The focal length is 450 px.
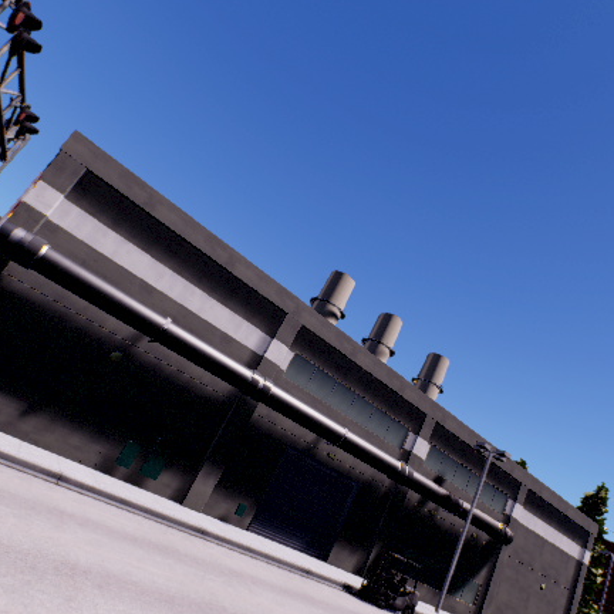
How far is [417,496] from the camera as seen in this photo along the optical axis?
2589 centimetres

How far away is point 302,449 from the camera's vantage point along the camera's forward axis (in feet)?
74.2

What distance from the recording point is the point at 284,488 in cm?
2220

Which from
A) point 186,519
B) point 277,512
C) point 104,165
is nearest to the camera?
point 186,519

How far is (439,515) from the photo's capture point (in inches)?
1048

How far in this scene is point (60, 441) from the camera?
17.8 m

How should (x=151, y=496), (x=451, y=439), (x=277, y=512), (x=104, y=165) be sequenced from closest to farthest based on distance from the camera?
(x=151, y=496), (x=104, y=165), (x=277, y=512), (x=451, y=439)

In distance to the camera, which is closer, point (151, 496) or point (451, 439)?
point (151, 496)

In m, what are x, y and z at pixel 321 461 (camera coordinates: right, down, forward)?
(0.83, 8.18, 23.08)

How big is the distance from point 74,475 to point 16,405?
4178 mm

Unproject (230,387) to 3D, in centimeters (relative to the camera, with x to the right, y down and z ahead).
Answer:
(-343, 386, 2128)

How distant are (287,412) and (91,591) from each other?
555 inches

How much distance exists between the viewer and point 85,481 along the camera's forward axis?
584 inches

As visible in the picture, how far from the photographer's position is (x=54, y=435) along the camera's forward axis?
17781mm

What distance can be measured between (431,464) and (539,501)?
1207cm

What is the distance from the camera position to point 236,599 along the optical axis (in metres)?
10.2

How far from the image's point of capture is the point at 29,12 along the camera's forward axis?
393 inches

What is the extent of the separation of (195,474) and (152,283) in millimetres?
8442

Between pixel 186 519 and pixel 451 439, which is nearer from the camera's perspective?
pixel 186 519

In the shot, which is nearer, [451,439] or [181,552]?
[181,552]

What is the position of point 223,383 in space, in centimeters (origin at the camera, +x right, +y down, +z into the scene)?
(-373, 364, 2115)

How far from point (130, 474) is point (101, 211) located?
35.0 feet

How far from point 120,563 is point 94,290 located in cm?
1106
